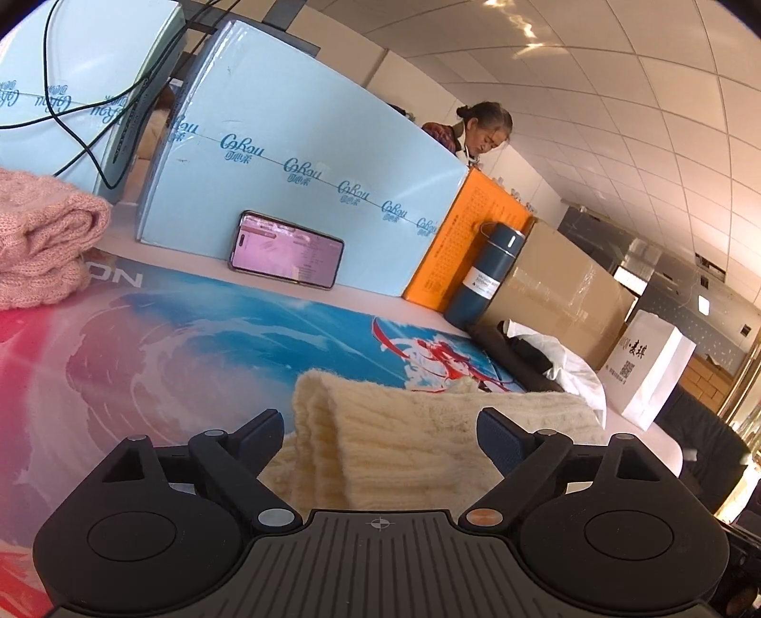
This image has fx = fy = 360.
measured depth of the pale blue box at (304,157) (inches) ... 15.9
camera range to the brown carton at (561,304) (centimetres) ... 76.7
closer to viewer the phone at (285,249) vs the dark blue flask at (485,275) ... phone
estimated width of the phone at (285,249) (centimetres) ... 7.4
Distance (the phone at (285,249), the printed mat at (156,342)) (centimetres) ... 25.7
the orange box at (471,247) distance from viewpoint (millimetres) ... 688
